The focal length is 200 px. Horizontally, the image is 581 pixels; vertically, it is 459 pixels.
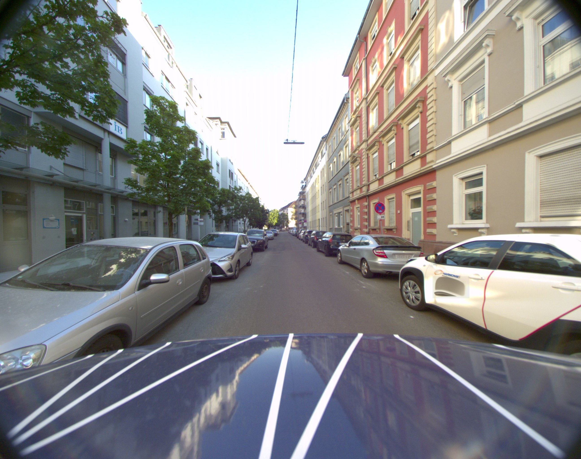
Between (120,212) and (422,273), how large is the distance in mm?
15519

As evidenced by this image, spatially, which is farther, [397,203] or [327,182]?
[327,182]

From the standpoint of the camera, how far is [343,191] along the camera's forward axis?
904 inches

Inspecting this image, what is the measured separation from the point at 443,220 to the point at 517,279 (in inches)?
307

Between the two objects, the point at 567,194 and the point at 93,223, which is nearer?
the point at 567,194

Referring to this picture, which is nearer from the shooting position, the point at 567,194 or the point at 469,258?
the point at 469,258

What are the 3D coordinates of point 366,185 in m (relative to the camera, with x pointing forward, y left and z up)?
(16.36, -5.99, 3.75)

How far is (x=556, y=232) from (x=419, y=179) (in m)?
5.83

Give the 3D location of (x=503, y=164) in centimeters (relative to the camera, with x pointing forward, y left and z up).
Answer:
(630, -655, 206)

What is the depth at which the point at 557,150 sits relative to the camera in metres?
5.08

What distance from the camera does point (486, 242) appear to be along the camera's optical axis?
6892mm

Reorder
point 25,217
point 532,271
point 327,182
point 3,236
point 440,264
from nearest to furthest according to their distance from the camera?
point 532,271 < point 440,264 < point 3,236 < point 25,217 < point 327,182

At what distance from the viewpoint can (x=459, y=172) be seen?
7.86m

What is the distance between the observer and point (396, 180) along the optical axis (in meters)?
12.3

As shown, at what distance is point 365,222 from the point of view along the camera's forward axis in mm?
16589

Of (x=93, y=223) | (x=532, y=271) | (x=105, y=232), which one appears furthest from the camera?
(x=93, y=223)

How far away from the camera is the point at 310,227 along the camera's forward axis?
52.4 meters

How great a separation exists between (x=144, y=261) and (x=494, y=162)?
9766mm

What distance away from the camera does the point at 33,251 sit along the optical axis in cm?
808

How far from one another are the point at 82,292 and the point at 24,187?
10005mm

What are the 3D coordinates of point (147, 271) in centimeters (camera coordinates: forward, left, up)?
(284, 201, -55)

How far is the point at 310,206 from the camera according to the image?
50373 millimetres

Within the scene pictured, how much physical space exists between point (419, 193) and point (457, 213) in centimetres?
256
